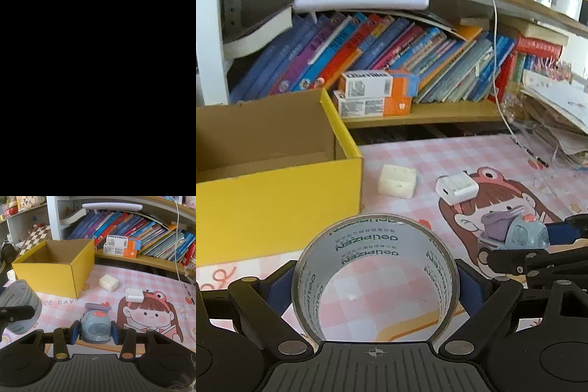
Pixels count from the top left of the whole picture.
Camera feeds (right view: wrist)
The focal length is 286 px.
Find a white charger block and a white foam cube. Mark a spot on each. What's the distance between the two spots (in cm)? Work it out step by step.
White charger block: at (457, 189), depth ≈ 39.7 cm
White foam cube: at (398, 180), depth ≈ 39.9 cm
Difference in the image plane ≈ 8.6 cm
Depth difference = 39.9 − 39.7 = 0.2 cm
Distance = √(difference in the image plane² + depth difference²) = √(8.6² + 0.2²) = 8.6 cm
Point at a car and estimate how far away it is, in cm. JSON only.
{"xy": [517, 233], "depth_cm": 19.3}
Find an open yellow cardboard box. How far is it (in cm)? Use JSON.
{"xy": [251, 211], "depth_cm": 26.4}
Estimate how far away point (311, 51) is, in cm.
46.1
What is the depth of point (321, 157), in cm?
47.6
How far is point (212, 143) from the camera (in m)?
0.40
